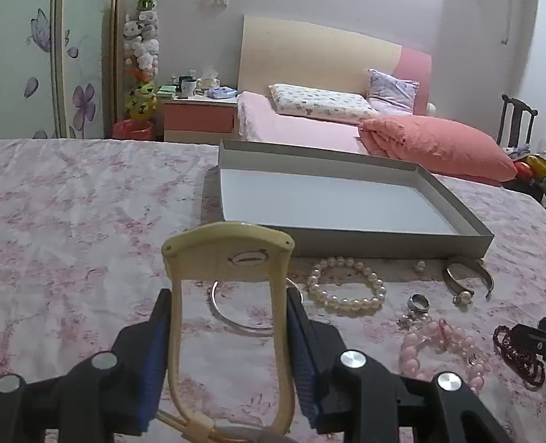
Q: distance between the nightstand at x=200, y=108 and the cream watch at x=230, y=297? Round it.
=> About 1.8m apart.
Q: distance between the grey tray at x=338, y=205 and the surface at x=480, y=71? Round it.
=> About 2.9m apart.
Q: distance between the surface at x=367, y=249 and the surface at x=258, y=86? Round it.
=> About 2.1m apart.
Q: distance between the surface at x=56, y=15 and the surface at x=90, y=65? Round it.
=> About 0.5m apart.
